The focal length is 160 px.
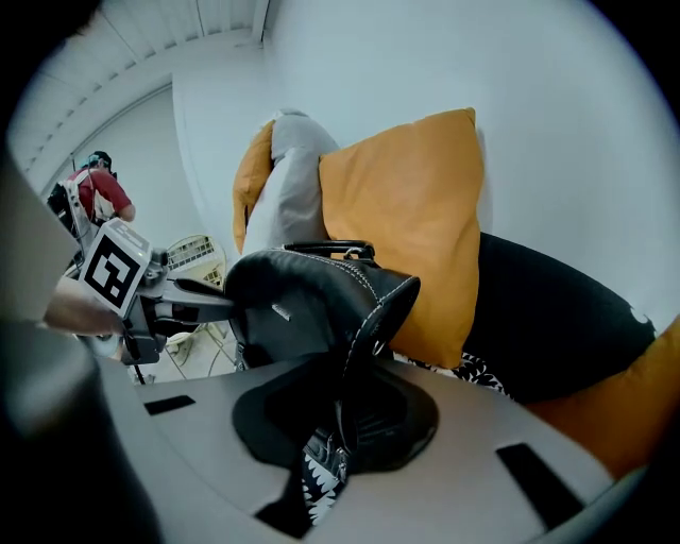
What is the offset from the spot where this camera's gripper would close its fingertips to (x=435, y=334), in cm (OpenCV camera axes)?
(18.4, 6.7, 15.8)

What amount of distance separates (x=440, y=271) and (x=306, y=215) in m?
0.332

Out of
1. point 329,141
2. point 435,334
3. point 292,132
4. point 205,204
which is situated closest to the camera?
point 435,334

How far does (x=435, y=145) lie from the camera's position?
206 millimetres

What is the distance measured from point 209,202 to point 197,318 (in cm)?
179.3

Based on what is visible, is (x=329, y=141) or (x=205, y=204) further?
(x=205, y=204)

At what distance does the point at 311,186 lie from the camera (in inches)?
14.95

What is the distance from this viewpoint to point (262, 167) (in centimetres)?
38.4

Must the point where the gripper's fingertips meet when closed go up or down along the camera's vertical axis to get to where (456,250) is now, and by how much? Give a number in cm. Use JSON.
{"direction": "up", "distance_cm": 8.4}

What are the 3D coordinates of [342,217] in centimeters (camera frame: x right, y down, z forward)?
(0.6, -12.1, 35.6)

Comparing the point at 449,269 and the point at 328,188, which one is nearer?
the point at 449,269

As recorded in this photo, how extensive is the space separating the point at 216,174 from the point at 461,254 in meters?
1.892

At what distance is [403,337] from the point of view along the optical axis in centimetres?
30.1

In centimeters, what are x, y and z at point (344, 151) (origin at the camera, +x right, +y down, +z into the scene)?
(1.1, -27.5, 32.3)

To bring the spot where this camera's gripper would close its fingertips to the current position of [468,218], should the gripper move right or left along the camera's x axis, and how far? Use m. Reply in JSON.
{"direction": "right", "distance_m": 0.208}

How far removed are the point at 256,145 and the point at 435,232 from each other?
0.552 m

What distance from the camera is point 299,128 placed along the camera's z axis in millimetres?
364

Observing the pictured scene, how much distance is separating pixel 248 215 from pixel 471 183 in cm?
55.2

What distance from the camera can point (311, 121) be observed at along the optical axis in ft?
1.334

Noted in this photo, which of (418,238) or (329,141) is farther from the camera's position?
(329,141)

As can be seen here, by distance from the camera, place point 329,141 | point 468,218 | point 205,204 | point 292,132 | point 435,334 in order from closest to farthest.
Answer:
point 468,218 < point 435,334 < point 292,132 < point 329,141 < point 205,204

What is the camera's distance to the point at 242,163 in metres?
0.389

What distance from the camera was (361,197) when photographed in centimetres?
31.3

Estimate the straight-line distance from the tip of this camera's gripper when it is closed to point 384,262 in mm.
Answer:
212

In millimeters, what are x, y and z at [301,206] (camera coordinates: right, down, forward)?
(-98, -161, 384)

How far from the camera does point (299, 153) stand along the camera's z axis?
35.4 cm

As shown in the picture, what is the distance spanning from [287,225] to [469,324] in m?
0.468
